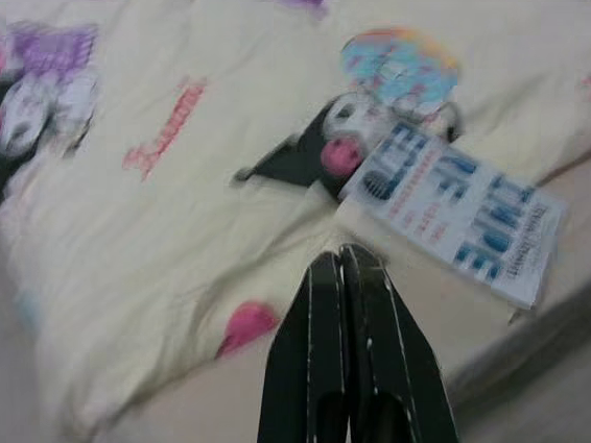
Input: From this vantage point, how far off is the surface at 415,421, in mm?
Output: 63 mm
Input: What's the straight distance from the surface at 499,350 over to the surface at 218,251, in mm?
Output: 287 mm
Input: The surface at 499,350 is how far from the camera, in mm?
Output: 405 mm
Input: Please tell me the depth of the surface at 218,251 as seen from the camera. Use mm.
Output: 421 mm
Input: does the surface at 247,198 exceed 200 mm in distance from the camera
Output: yes
